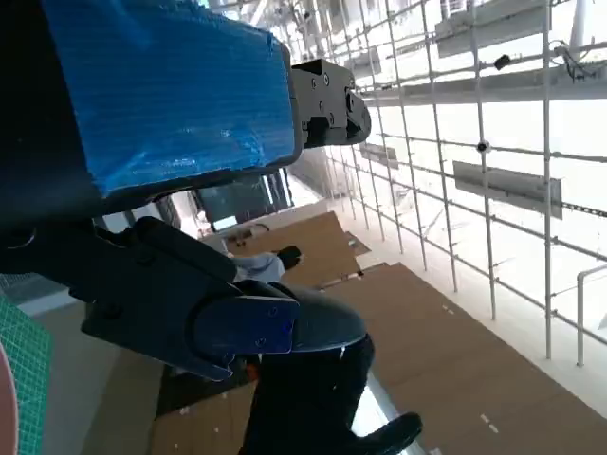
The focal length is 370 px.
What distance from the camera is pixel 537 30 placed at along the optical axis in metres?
2.209

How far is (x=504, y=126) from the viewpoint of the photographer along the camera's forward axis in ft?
9.085

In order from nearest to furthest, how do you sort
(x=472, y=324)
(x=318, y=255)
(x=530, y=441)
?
(x=530, y=441) < (x=472, y=324) < (x=318, y=255)

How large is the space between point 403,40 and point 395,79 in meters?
0.435

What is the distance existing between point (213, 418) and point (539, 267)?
265.6 centimetres

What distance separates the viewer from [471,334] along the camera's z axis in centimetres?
283.1

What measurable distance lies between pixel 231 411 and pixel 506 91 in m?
2.950

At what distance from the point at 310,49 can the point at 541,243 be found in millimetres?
3850

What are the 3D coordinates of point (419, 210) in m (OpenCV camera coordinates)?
(1.353, -0.219, 4.285)

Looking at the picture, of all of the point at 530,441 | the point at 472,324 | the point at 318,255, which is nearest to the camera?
the point at 530,441

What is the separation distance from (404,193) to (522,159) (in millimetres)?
1850

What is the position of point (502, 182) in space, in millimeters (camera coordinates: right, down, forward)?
(1604, -381, 2966)

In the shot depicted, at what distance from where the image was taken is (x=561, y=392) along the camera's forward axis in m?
2.275

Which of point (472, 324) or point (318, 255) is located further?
point (318, 255)

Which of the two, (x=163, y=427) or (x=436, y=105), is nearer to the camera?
(x=163, y=427)

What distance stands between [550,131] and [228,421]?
286.9 cm

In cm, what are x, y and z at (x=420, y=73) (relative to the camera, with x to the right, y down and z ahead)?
(111.8, -147.9, 349.4)

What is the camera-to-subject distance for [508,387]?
2.367 m

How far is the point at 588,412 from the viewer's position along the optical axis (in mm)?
2140

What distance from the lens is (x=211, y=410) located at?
2.554 metres

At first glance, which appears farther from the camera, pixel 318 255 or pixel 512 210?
pixel 318 255

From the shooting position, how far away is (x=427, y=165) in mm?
3891

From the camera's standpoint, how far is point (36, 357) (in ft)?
1.494
